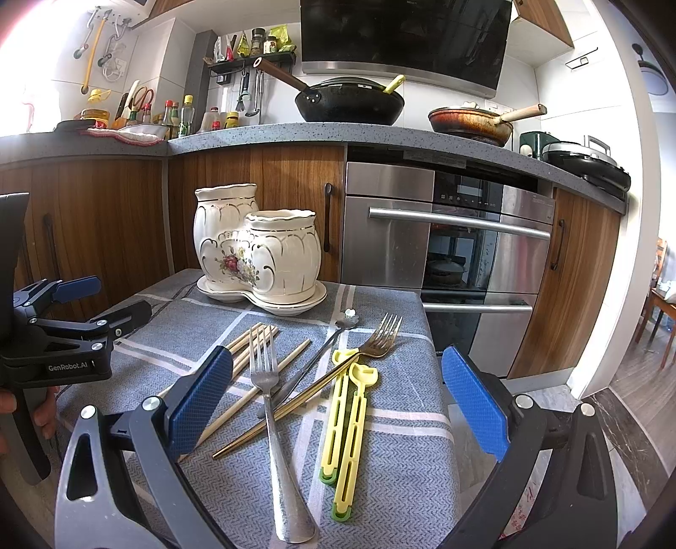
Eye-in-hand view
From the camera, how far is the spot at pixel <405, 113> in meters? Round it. 0.97 metres
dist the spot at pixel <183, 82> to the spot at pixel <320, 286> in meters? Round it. 1.27 metres
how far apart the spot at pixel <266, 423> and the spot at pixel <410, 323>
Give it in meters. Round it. 0.21 metres
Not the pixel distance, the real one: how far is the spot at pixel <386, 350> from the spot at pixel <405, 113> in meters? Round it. 1.11 metres
